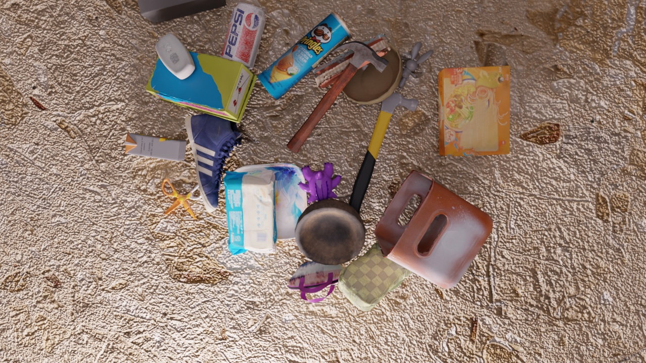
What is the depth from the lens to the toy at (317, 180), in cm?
109.5
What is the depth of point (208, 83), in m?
1.01
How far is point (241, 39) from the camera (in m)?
1.02
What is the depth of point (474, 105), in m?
1.01
